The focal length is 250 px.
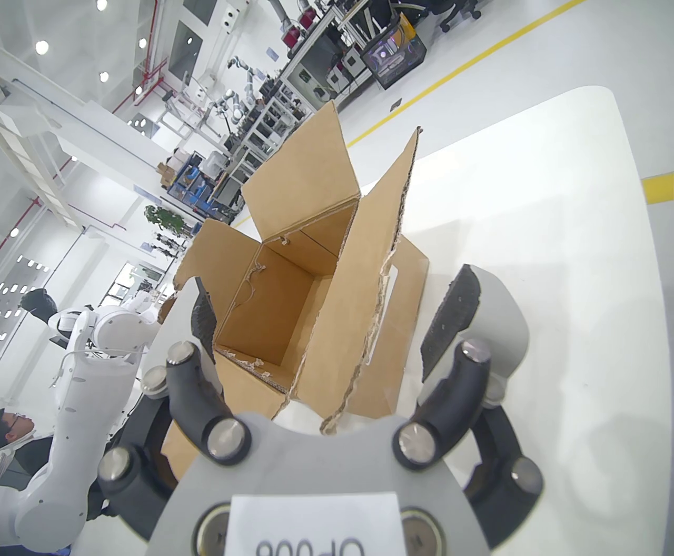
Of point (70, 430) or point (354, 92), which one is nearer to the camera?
point (70, 430)

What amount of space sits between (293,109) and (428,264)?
5938mm

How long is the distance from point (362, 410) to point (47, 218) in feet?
31.485

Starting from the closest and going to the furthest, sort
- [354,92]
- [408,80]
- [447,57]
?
[447,57] < [408,80] < [354,92]

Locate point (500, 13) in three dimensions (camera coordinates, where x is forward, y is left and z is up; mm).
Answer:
(1645, -1299, 1905)

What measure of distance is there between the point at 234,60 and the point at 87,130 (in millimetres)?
3529

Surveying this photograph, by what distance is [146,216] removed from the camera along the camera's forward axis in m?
6.393

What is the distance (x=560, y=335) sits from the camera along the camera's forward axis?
22.1 cm

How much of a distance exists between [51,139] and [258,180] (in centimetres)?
813.5

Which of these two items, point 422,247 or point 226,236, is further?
point 226,236

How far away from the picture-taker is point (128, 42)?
5.375m

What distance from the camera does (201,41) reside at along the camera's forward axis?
6025 millimetres

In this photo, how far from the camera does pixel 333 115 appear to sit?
0.303 m

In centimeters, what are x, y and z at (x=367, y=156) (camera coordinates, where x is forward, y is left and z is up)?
(217.7, -35.6, 98.4)

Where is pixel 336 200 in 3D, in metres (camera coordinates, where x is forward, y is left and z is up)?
(0.345, -0.013, 0.094)

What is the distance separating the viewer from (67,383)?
1.269 feet

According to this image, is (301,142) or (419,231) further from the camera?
(419,231)

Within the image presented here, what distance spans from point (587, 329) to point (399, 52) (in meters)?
3.030

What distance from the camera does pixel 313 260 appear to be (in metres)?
0.532

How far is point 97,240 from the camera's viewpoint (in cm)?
659.2

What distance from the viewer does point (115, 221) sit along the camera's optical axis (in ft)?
21.837

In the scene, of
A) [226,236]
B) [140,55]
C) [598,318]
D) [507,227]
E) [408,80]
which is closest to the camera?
[598,318]

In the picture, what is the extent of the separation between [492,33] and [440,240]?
226.9 cm
